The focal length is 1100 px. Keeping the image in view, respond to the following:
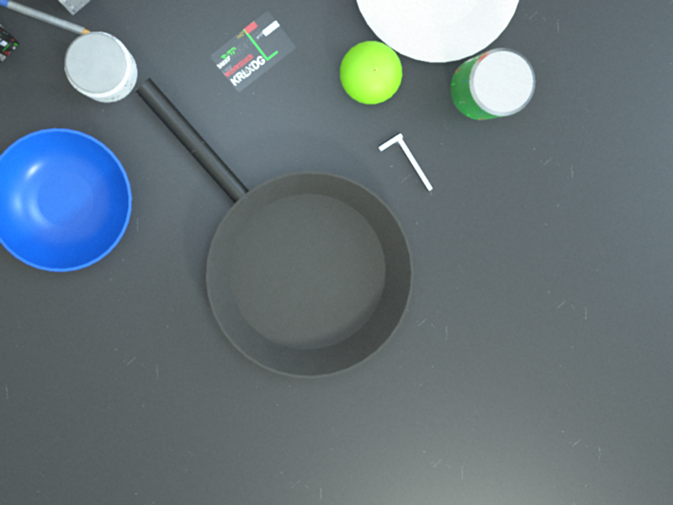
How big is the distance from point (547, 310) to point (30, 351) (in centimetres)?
61.9

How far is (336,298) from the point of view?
1308 mm

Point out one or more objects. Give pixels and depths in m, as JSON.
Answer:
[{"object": "can", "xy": [493, 84], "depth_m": 1.201}, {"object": "bowl", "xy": [61, 199], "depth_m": 1.266}, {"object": "hex key", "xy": [409, 157], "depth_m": 1.300}, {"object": "pencil", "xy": [44, 17], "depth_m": 1.245}]

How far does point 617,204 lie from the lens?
52.71 inches

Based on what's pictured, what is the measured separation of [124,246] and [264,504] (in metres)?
0.353

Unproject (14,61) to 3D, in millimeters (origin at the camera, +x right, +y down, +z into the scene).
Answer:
(-368, -218, 1253)

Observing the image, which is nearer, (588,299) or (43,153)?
(43,153)

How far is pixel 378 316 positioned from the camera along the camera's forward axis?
51.33 inches

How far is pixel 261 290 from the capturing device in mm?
1298

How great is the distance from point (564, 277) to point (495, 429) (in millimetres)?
205

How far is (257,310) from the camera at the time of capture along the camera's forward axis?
129.9cm

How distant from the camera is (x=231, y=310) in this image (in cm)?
128.2

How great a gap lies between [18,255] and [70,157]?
0.128 meters

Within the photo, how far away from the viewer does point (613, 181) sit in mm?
1336

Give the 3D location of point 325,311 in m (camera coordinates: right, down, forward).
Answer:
(-0.013, 0.071, 1.308)

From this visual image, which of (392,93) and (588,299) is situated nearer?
(392,93)

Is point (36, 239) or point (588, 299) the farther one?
point (588, 299)

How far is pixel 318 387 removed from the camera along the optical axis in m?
1.318
